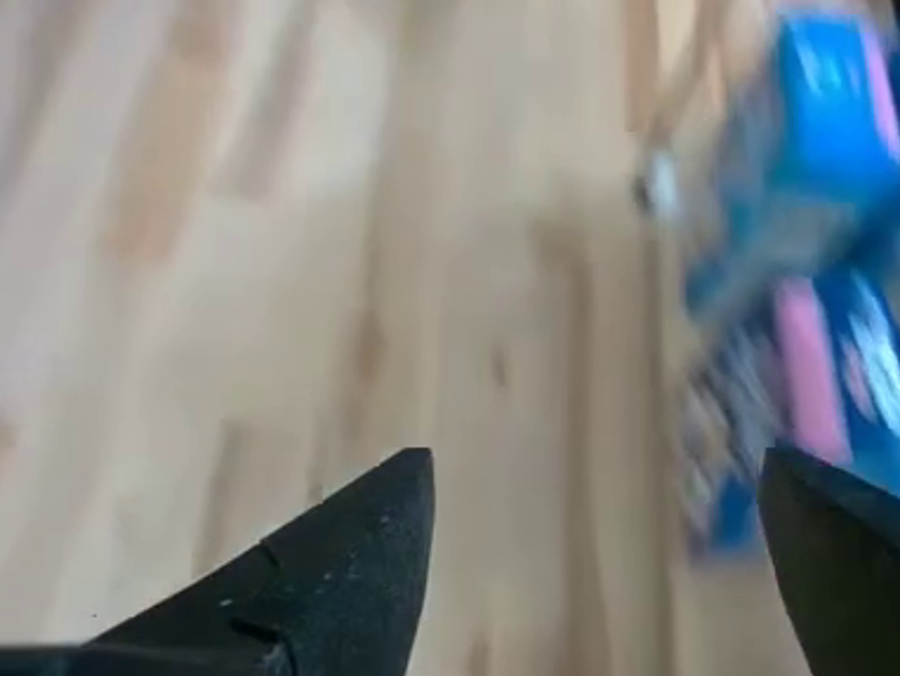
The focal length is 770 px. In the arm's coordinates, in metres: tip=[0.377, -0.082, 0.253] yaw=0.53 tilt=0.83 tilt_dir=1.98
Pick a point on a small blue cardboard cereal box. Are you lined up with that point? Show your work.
Small blue cardboard cereal box: pixel (797, 385)
Going straight down, the gripper lands at: (487, 659)
Gap right in the image ≈ 0.072 m
Gap up in the image ≈ 0.058 m
Image right, in the arm's axes = (cos(yaw), sin(yaw)) = (cos(0.53), sin(0.53)) = (0.863, 0.506)
Image up, in the arm's axes = (-sin(yaw), cos(yaw)) = (-0.506, 0.863)
Move = gap right × image right + gap up × image up = 0.072 × (0.863, 0.506) + 0.058 × (-0.506, 0.863) = (0.033, 0.086) m
New position = tip + move = (0.377, -0.082) + (0.033, 0.086) = (0.410, 0.004) m
Length of the move = √(0.033² + 0.086²) = 0.092 m
Lined up (within 0.02 m)? 0.092 ≥ 0.02, so no
